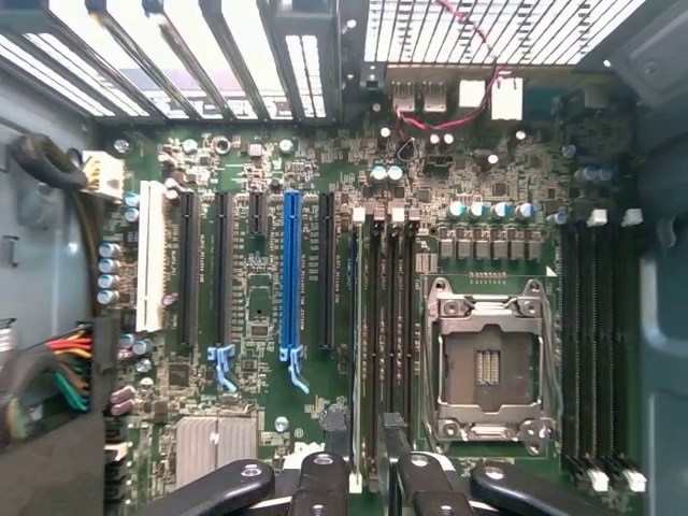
How much farther off is point (x=487, y=81) than point (x=65, y=448)?
about 3.5 centimeters
What distance separates point (x=610, y=289) from the camera?
about 25.1 centimeters
How far is point (x=487, y=81) away from point (x=66, y=244)?
about 25.1 centimeters
